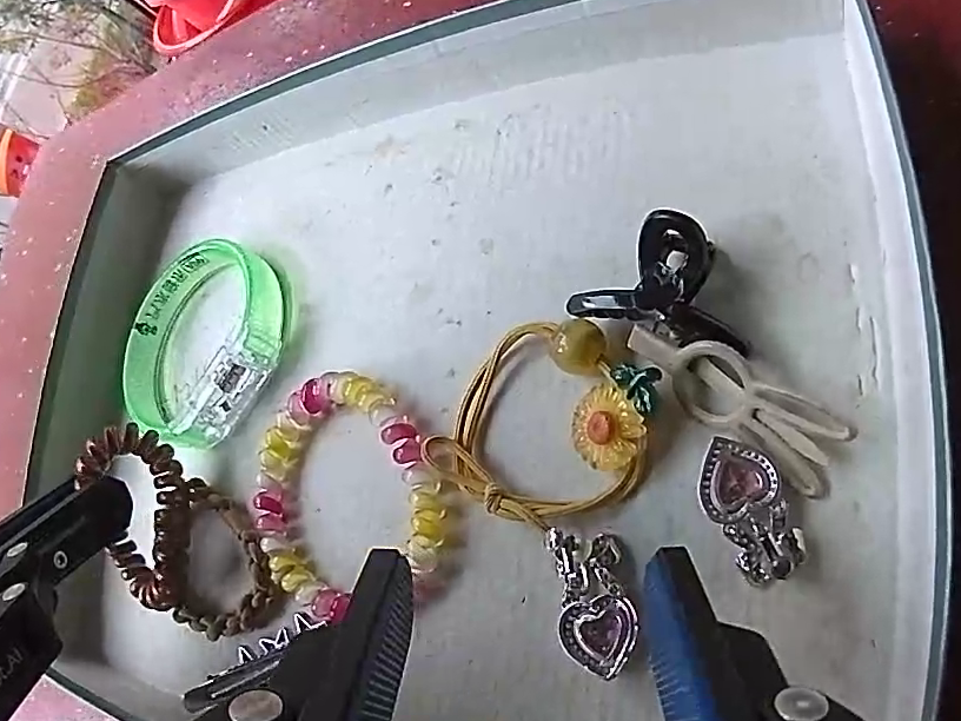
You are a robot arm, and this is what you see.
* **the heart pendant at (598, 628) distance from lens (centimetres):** 15.7
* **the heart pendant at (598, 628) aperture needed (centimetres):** 1.8
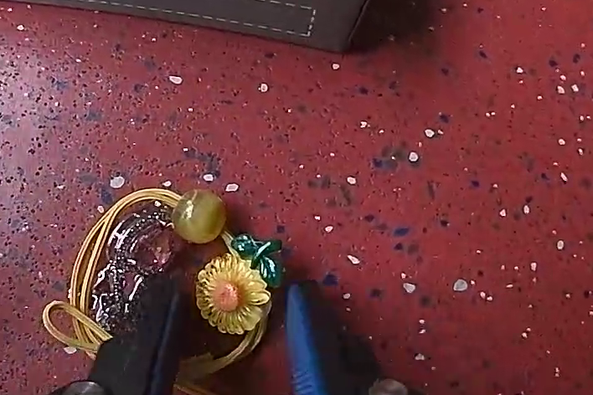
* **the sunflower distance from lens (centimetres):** 12.1
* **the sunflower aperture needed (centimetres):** 1.9
